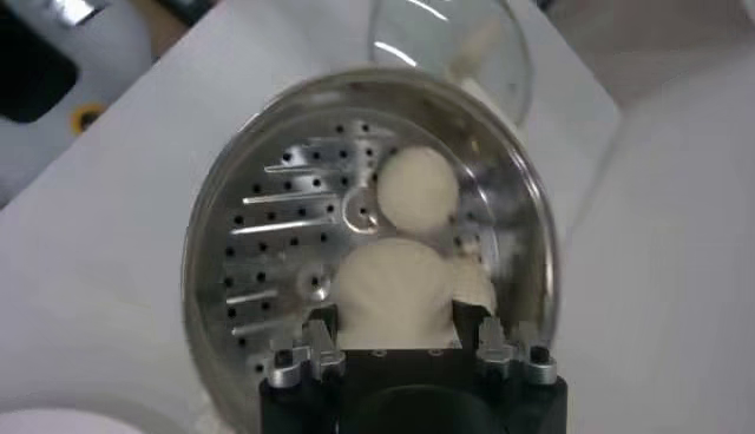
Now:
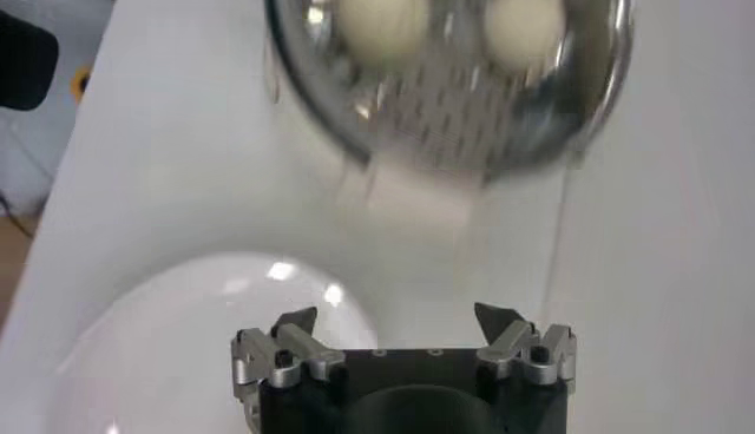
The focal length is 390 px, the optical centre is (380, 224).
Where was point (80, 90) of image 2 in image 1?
[80, 127]
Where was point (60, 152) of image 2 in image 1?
[29, 170]
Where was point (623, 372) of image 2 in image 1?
out of view
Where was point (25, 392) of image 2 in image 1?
out of view
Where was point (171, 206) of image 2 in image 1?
[53, 330]
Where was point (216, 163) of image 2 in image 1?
[124, 297]
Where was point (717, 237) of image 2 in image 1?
out of view
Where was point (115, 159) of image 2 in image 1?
[16, 266]
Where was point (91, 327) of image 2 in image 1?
out of view
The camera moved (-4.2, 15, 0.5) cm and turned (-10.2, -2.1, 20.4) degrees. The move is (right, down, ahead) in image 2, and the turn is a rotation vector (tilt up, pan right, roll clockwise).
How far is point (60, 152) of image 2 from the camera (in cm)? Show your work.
Same point in image 1: (29, 170)
Lens distortion: small
With the camera's turn undone = (29, 170) rotated by (10.2, 2.1, -20.4) degrees = (41, 225)
Parallax in y = 225 - 152 = 73 px
Pixels from centre = 225 - 224 = 1 px
Depth = (focal length × move down - pixels from centre × move ahead) / parallax = (390 × 15 - 1 × 0.5) / 73 = (5850 - 0.5) / 73 = 5849.5 / 73 = 80.1 cm
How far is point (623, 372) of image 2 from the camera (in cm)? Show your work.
Same point in image 1: out of view, so can't triangulate
Depth by eye ≈ 55.8 cm
